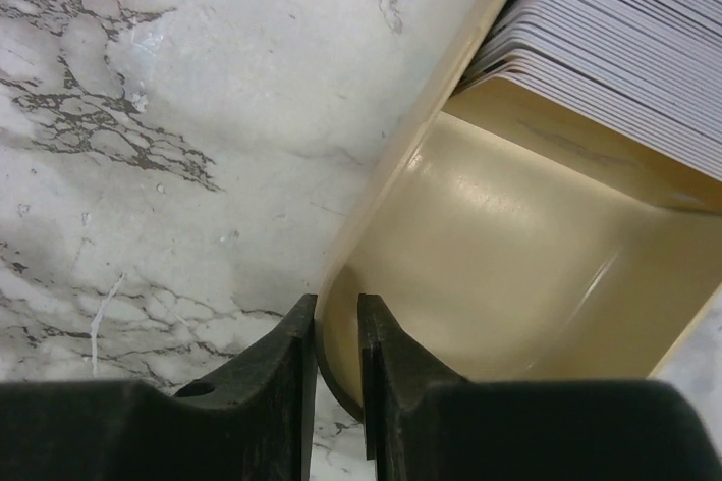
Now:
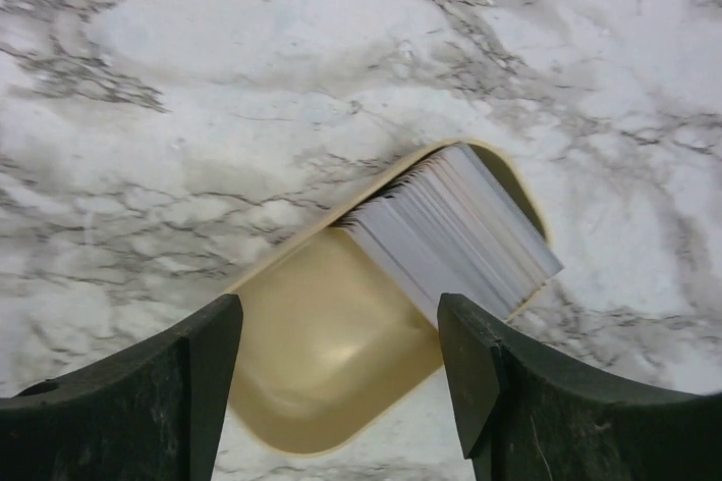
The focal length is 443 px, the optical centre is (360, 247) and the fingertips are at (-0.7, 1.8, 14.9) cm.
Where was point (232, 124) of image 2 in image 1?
[314, 220]
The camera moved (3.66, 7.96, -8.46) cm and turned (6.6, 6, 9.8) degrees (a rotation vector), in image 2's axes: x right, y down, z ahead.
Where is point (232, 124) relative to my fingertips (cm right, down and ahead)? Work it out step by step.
In image 1: (314, 220)
Lens distortion: small
Without the rotation = (314, 220) rotated by (-6.6, -6, -9.8) degrees = (267, 283)
Parallax in y = 283 − 124 = 159 px
Pixels from centre = 283 − 247 = 36 px
Depth = (focal length × move down − pixels from centre × move ahead) ÷ parallax = (443 × 7.96 − 36 × (-8.46)) ÷ 159 = (3526.28 − (-304.56)) ÷ 159 = 3830.84 ÷ 159 = 24.1 cm
Right of the camera = (x − centre x) × depth ÷ focal length = (232 − 360) × 24.1 ÷ 443 = -7.0 cm
Down from the camera = (y − centre y) × depth ÷ focal length = (124 − 247) × 24.1 ÷ 443 = -6.7 cm
Offset = (right, down, depth) − fingertips = (-7.0, -6.7, 24.1) − (-0.7, 1.8, 14.9) = (-6.3, -8.5, 9.2) cm
Would the fingertips close on that exact spot? no
